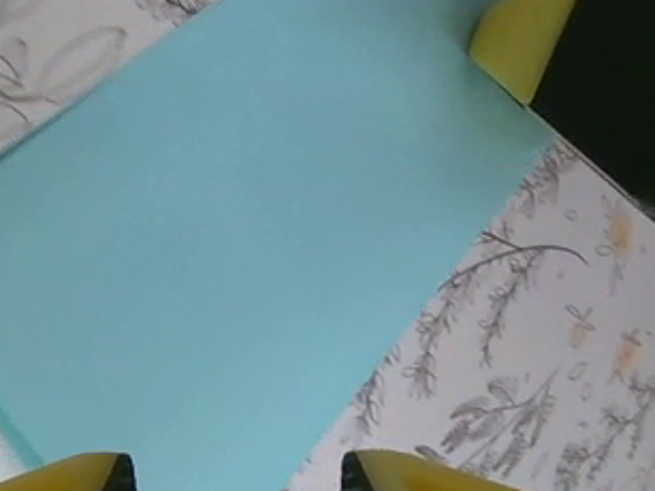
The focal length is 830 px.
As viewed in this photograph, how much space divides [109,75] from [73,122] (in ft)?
0.037

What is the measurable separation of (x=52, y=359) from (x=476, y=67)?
14.0 centimetres

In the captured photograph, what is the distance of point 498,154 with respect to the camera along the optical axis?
24.2cm

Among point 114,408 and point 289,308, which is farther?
point 289,308

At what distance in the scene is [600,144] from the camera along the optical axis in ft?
0.606

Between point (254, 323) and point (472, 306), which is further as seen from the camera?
point (472, 306)

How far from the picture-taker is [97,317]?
151mm

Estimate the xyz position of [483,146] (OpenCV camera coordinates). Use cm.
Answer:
(4.3, -2.8, 23.6)

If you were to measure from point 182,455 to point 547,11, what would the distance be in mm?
127

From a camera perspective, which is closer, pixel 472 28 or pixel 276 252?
pixel 276 252

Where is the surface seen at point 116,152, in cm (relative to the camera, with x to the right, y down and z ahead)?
(-3.9, -1.7, 15.0)

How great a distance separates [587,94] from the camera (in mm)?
187

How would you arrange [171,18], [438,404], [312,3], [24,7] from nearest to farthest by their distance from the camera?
[24,7], [171,18], [312,3], [438,404]

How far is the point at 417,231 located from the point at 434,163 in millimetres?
18

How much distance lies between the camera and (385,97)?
0.666 ft

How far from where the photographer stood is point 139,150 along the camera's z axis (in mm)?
153

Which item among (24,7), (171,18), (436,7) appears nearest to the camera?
(24,7)

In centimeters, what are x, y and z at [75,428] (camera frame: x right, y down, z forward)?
(-4.6, 3.4, 15.1)

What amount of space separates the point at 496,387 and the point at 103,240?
146 mm

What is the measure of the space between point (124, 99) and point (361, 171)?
69 mm

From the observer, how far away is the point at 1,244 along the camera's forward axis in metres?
0.135

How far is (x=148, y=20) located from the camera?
0.494ft

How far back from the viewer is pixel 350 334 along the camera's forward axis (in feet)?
0.673
